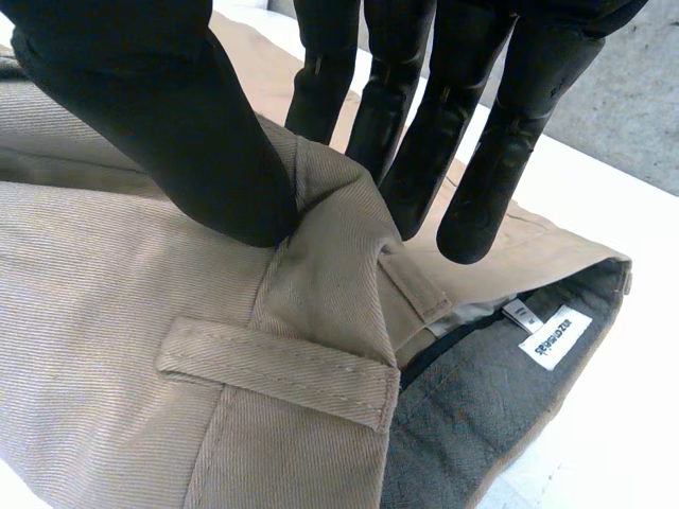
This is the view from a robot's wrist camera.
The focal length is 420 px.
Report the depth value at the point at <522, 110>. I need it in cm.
10.8 centimetres

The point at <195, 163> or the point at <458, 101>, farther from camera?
the point at <458, 101>

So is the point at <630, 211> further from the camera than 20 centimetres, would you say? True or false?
true

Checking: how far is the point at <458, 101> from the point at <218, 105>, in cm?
7.7 centimetres

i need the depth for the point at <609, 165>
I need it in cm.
56.0 centimetres

